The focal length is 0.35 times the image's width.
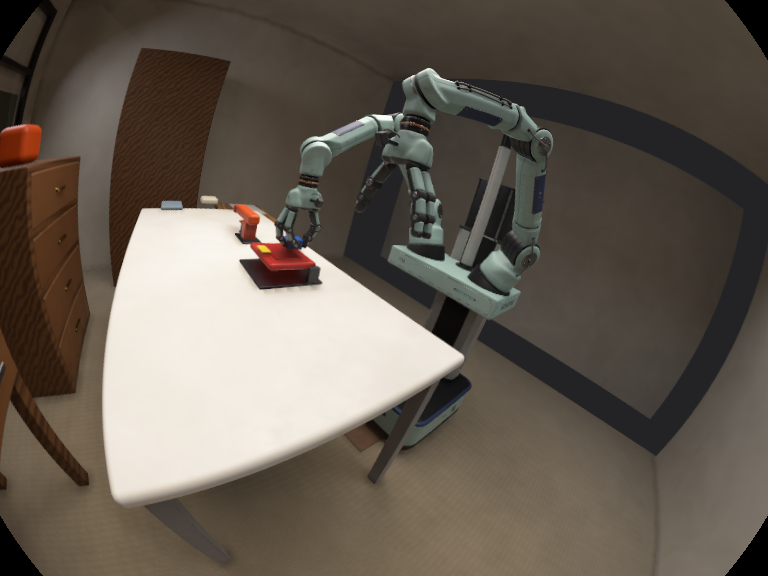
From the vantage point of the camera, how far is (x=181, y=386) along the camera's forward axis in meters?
0.329

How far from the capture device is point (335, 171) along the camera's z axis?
293.4cm

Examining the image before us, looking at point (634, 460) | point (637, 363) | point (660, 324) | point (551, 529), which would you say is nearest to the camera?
point (551, 529)

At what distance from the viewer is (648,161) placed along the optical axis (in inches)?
62.83

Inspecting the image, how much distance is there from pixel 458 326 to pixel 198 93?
235.6 centimetres

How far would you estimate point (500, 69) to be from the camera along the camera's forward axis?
168.3cm

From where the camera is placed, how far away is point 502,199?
3.500 ft

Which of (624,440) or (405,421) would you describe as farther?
(624,440)

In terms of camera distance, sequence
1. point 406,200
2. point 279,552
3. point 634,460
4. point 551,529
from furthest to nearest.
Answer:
point 406,200
point 634,460
point 551,529
point 279,552

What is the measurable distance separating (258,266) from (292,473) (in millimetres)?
832

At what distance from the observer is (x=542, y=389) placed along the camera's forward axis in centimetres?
192.8

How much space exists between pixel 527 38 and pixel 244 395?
7.786ft

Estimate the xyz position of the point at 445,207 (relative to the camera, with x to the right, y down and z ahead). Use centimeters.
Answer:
(82.6, -108.1, 344.1)

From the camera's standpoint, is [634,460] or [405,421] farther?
[634,460]

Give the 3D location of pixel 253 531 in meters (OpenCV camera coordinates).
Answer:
(-0.456, 0.850, 0.584)

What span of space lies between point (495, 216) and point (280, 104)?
234.6 centimetres

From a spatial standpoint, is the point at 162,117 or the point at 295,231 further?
the point at 295,231

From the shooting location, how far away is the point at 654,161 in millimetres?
1543

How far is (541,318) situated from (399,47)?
321.8 cm

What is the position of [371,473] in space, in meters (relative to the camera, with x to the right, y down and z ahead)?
(-0.052, 0.770, 0.934)

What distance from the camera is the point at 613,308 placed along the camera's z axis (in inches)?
82.46

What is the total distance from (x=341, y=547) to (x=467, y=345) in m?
1.059

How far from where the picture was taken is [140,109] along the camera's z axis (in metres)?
1.012
